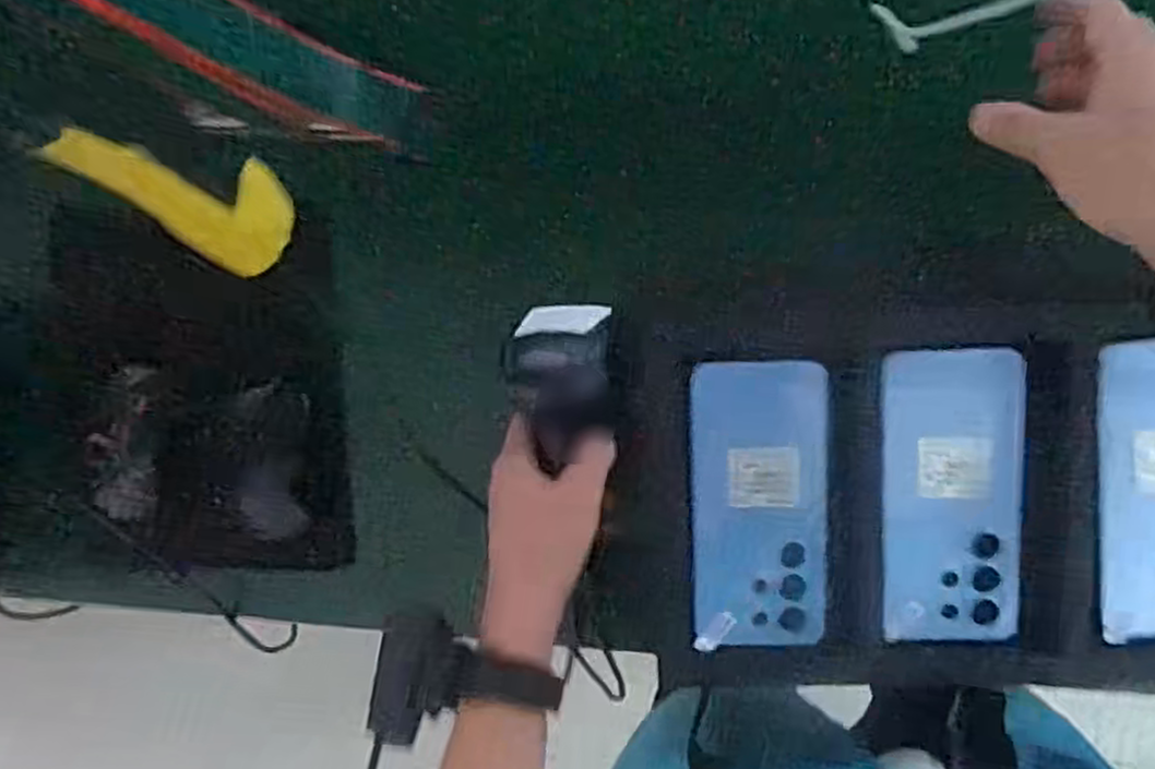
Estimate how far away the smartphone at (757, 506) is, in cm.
48.3
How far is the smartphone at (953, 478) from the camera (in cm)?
47.6
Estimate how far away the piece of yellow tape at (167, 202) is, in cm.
29.6
